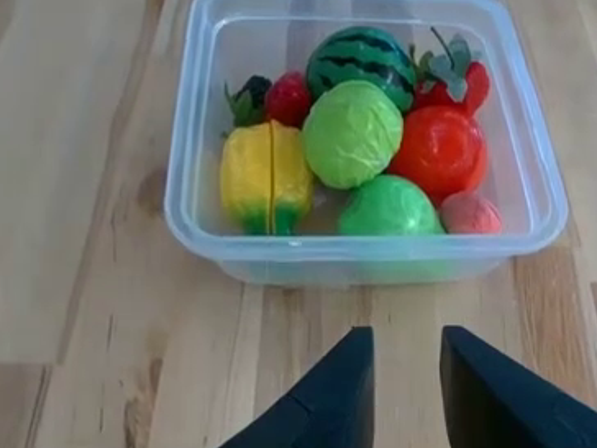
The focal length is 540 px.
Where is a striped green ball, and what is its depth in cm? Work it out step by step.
Position in the image: (360, 53)
Edges: (310, 59), (414, 72)
Size in pixels = sqrt((414 - 310)^2 + (72 - 59)^2) = 105 px
Physical size ≈ 5.7 cm
Distance = focal length * physical size / size in pixels = 540 * 5.7 / 105 = 29.3 cm
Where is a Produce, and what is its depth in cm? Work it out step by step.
Position in the image: (351, 125)
Edges: (313, 172), (386, 99)
Size in pixels = sqrt((386 - 313)^2 + (172 - 99)^2) = 103 px
Physical size ≈ 4.8 cm
Distance = focal length * physical size / size in pixels = 540 * 4.8 / 103 = 25.2 cm
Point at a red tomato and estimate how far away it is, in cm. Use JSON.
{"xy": [440, 160], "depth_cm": 27.3}
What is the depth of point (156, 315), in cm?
26.4
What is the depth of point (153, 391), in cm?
24.5
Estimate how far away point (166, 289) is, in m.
0.27
